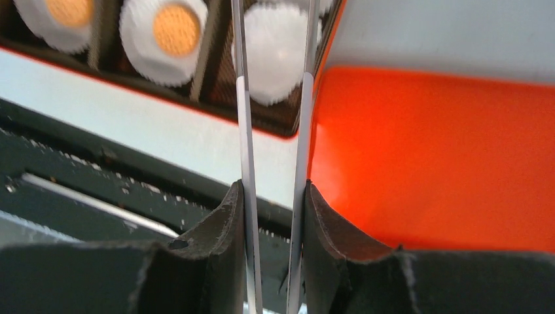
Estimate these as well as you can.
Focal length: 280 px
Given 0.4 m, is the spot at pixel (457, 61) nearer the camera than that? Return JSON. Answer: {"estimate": true}
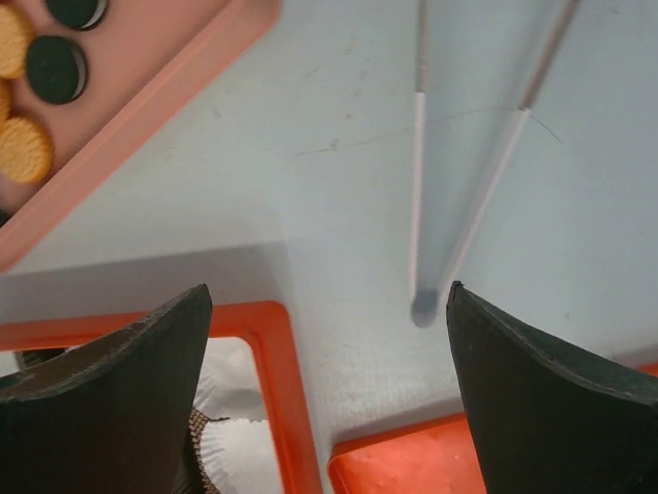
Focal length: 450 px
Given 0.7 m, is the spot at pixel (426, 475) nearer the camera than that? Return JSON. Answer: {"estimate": true}
